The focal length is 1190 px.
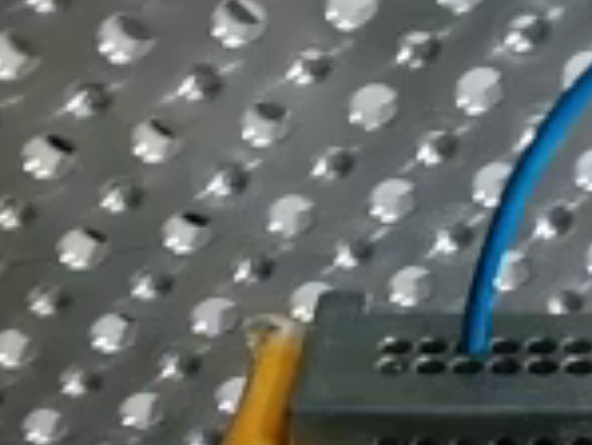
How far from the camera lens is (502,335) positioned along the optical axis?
4.65 inches

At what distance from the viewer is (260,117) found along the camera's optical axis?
0.224 meters

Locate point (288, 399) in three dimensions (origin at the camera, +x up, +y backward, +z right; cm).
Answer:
(-1.7, -11.7, -0.1)

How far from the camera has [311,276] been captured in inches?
9.41

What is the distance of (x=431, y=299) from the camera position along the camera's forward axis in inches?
9.45

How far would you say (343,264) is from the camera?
0.238 m

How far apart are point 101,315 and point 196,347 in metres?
0.020

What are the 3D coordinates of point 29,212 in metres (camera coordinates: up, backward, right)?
(0.002, -0.236, -0.049)

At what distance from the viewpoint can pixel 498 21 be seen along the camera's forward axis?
0.211 meters

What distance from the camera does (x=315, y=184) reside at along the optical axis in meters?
0.229

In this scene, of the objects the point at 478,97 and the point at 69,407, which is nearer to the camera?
the point at 478,97

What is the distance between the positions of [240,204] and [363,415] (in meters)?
0.125

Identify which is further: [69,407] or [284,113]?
[69,407]

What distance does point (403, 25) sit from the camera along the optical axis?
21.2cm

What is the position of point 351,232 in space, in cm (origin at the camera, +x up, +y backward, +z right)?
(-0.2, -23.4, 1.1)

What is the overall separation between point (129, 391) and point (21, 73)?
71mm

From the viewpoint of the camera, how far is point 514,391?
0.361 ft

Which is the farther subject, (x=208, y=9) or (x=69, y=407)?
(x=69, y=407)

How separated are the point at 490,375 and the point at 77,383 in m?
0.159

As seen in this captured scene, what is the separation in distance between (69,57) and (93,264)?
0.140 ft

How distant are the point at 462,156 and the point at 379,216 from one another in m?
0.020
